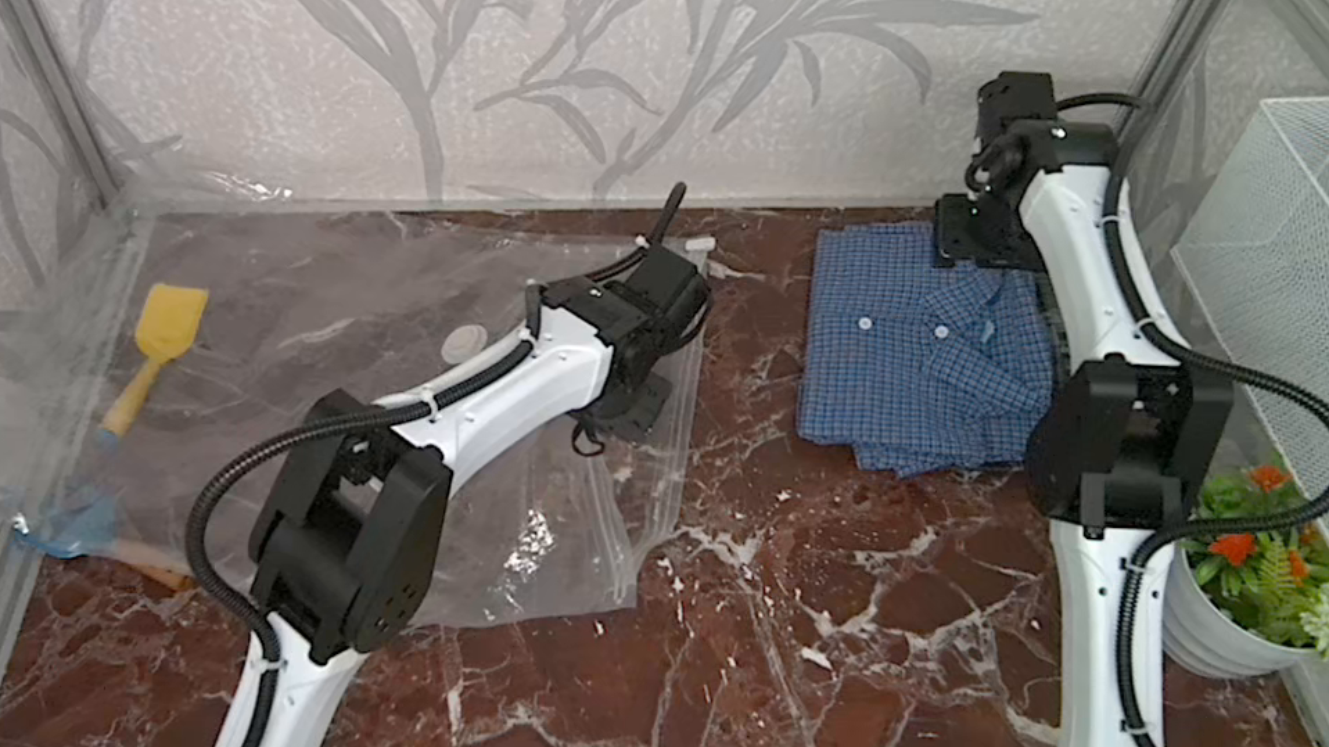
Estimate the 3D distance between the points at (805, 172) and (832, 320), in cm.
24.1
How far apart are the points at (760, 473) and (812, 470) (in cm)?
5.4
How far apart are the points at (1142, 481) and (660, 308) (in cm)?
34.8
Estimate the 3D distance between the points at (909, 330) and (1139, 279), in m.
0.362
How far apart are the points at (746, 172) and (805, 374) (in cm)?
29.7
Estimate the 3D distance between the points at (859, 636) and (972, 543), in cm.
15.0
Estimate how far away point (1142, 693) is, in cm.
66.2
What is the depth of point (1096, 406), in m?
0.646
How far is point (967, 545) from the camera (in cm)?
95.0
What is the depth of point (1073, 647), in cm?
69.8
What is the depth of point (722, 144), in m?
1.209
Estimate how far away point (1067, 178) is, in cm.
75.7
